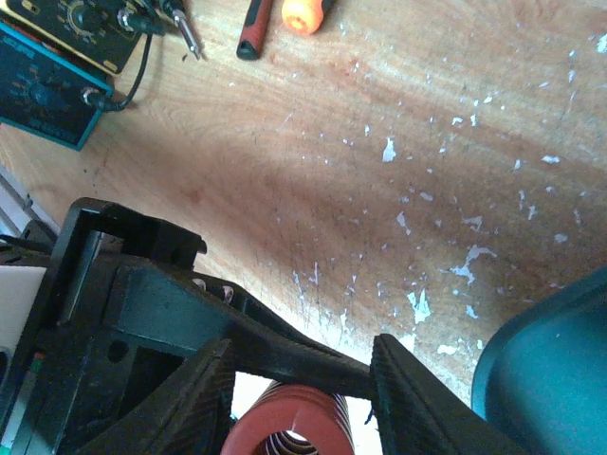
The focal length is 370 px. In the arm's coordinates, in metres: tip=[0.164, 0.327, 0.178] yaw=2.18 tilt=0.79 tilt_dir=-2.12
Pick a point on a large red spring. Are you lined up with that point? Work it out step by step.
Large red spring: at (294, 419)
Spot straight below the gripper: (307, 351)
Error right in the picture ≈ 0.004 m
Error up in the picture ≈ -0.011 m
Picture right, in the arm's axes = (cos(yaw), sin(yaw)) = (cos(2.18), sin(2.18)) = (-0.572, 0.820)
Picture up, in the arm's axes = (-sin(yaw), cos(yaw)) = (-0.820, -0.572)
Move = error right · picture right + error up · picture up = 0.004 · (-0.572, 0.820) + (-0.011) · (-0.820, -0.572) = (0.007, 0.010) m
New position = tip + move = (0.164, 0.327) + (0.007, 0.010) = (0.171, 0.337) m
Length of the move = √(0.007² + 0.010²) = 0.012 m
Lined up (within 0.02 m)? 0.012 < 0.02, so yes
